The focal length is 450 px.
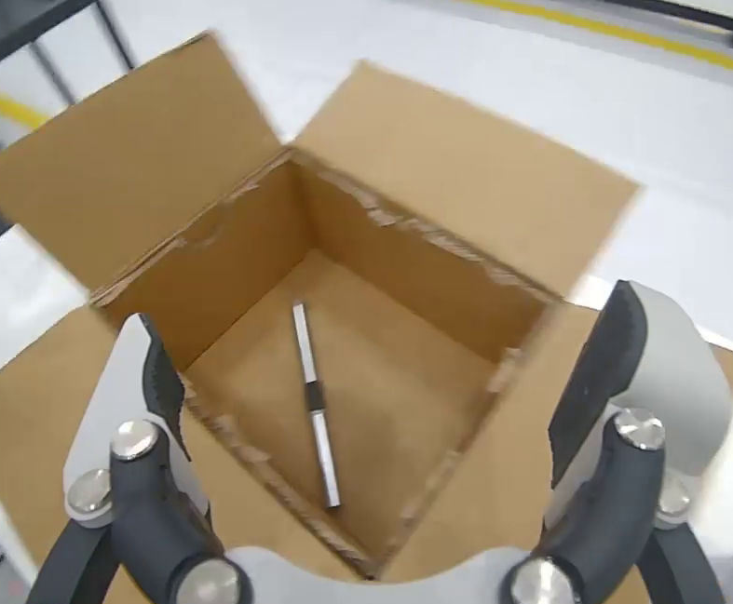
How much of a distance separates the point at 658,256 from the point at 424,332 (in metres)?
1.09

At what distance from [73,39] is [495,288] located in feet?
7.79

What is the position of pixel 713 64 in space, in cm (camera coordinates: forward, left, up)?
(168.1, -144.2, 97.4)

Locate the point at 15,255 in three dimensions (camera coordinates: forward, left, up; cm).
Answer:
(61.4, 47.4, 5.7)

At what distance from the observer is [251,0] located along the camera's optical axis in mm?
2063

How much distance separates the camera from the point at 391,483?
1.401 feet

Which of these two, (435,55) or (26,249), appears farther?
(435,55)

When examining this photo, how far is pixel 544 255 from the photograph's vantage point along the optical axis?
345mm

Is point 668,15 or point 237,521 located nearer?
point 237,521

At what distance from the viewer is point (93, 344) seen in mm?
351

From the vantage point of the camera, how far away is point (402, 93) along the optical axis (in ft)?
1.40

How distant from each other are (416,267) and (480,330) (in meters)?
0.09

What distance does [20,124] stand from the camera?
163.6 centimetres

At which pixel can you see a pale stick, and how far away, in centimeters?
(314, 418), 44.9 centimeters

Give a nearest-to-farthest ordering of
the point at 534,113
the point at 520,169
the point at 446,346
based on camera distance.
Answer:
the point at 520,169 → the point at 446,346 → the point at 534,113

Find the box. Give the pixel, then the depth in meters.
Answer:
(413, 147), 0.404 meters

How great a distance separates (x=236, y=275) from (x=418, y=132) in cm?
24.1

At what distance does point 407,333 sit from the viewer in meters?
0.50

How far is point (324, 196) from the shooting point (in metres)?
0.46
